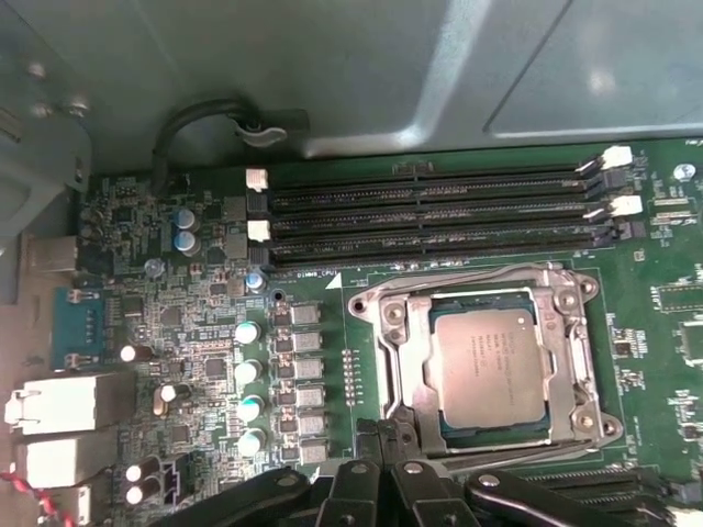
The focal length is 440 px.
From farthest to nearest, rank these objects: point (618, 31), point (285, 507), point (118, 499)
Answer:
point (118, 499) → point (618, 31) → point (285, 507)

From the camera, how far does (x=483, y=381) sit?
163mm

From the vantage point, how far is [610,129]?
0.598ft

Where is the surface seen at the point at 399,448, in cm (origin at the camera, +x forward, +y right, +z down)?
(13.1, 1.4, 5.4)

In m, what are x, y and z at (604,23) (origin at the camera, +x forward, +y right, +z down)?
(0.117, 0.069, -0.067)

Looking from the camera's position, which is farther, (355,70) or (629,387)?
(629,387)

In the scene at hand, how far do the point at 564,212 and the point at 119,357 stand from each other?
0.621 ft

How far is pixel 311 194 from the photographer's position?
0.180 meters

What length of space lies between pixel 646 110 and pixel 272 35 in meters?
0.146

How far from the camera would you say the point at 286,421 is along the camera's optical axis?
166 mm

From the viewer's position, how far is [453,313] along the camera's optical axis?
0.170 metres

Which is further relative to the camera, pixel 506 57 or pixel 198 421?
pixel 198 421

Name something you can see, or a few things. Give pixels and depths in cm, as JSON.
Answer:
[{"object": "cpu cover", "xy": [401, 329], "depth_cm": 17.0}, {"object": "thin metal lever rod", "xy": [472, 271], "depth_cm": 17.7}, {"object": "green motherboard", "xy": [198, 329], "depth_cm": 17.2}]

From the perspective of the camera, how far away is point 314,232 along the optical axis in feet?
0.582

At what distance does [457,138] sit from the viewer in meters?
0.179

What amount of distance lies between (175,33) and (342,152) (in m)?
0.086

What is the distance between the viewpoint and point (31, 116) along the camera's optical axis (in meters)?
0.119

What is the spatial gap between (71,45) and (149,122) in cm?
4.0
